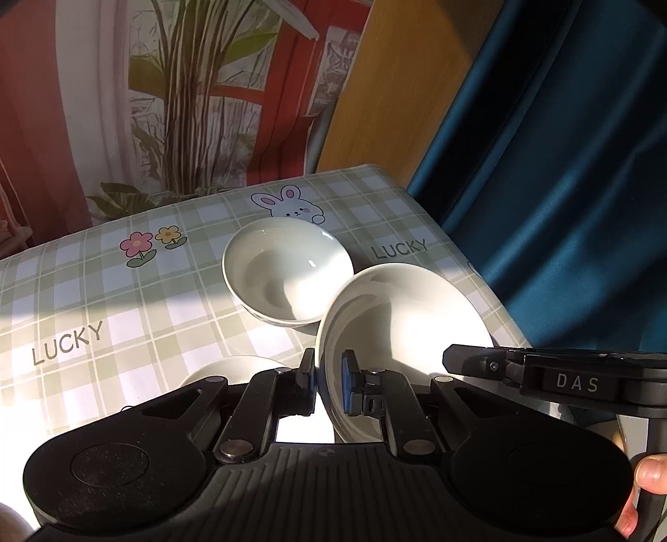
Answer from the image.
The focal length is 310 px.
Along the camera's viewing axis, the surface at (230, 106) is 34.9 centimetres out.
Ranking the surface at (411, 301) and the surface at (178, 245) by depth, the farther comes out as the surface at (178, 245).
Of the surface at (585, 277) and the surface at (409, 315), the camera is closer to the surface at (409, 315).
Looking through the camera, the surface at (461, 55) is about 39.1 centimetres away.
